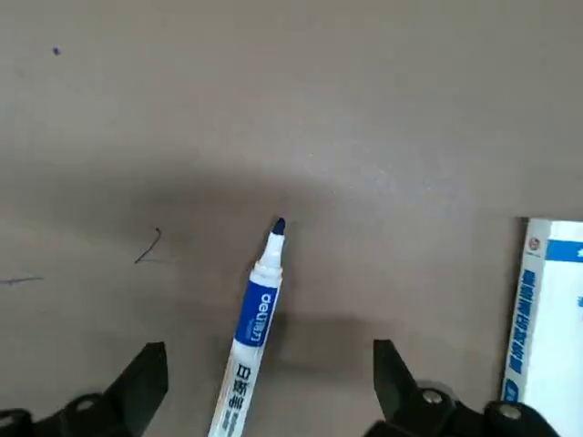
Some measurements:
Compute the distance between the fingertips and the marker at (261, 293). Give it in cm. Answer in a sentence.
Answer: The straight-line distance between the gripper tips and the marker at (261, 293) is 2.3 centimetres.
